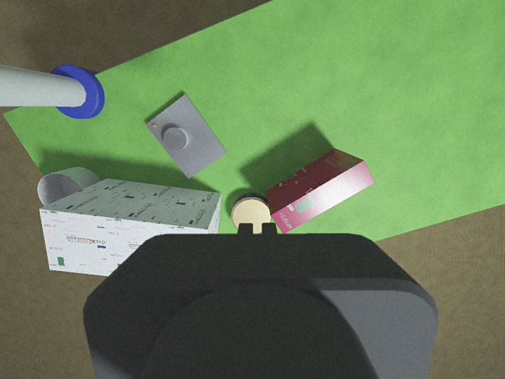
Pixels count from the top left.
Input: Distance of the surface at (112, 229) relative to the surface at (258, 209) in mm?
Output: 250 millimetres
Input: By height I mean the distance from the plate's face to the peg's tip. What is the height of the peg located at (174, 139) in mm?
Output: 16 millimetres
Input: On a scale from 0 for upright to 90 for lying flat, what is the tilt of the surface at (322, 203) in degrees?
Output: 90 deg
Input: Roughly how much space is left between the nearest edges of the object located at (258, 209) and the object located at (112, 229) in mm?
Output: 26 millimetres
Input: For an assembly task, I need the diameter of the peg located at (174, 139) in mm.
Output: 42 millimetres
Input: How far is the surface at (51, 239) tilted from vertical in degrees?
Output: 90 deg
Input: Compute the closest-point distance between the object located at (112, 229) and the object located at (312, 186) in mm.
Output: 94 millimetres
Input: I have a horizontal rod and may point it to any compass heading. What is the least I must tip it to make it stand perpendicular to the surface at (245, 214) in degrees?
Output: 90 deg
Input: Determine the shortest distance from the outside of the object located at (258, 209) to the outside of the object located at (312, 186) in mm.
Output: 7 millimetres
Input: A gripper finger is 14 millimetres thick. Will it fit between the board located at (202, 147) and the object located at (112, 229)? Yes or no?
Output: Yes
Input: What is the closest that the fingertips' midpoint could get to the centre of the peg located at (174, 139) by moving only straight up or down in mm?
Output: 148 millimetres
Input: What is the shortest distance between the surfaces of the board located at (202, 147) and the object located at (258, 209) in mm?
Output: 91 millimetres
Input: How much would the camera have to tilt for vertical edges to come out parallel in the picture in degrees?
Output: 71 deg
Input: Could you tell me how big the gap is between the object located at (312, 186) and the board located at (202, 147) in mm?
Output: 113 millimetres
